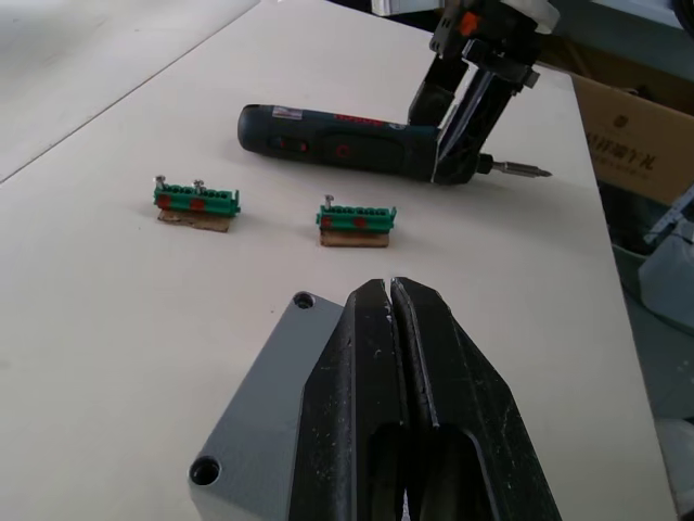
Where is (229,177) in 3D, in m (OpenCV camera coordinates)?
(-0.081, -0.055, 0.289)

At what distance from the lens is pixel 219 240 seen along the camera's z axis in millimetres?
252

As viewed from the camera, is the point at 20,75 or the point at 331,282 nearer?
the point at 331,282

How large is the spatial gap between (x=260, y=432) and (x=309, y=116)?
217 millimetres

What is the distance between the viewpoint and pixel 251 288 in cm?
23.4

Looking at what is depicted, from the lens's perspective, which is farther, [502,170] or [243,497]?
[502,170]

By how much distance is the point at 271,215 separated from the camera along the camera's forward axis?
273mm

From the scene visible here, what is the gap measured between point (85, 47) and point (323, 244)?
290 mm

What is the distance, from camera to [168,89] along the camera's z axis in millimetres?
343

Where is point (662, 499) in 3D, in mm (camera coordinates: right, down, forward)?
(146, 112, 197)

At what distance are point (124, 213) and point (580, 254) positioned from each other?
12.01 inches

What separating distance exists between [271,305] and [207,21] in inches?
14.22

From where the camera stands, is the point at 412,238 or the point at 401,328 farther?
the point at 412,238

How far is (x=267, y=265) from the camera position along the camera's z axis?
0.810 ft

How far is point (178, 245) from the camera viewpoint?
243 mm

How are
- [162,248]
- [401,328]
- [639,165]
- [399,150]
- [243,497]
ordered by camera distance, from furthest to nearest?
[639,165] > [399,150] > [162,248] > [243,497] > [401,328]

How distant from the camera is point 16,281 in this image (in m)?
0.210

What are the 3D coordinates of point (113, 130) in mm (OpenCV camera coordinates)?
(-167, -91, 299)

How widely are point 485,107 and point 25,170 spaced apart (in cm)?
29.2

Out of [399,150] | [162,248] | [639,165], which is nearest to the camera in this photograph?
[162,248]

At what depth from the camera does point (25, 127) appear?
285 millimetres

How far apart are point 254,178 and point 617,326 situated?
254 millimetres

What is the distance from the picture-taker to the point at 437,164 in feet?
0.986
